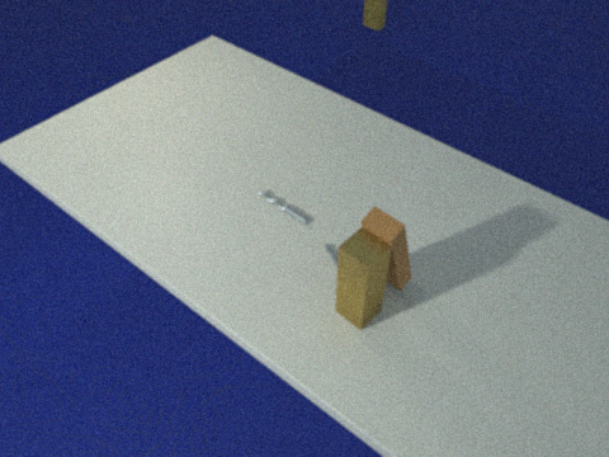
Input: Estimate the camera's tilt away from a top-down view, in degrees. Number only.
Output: 42
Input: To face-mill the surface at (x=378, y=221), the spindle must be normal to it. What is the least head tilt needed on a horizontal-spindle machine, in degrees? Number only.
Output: 72
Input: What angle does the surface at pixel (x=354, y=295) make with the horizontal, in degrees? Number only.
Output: 90
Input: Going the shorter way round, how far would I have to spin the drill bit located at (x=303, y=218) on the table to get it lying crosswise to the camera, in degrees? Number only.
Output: 42
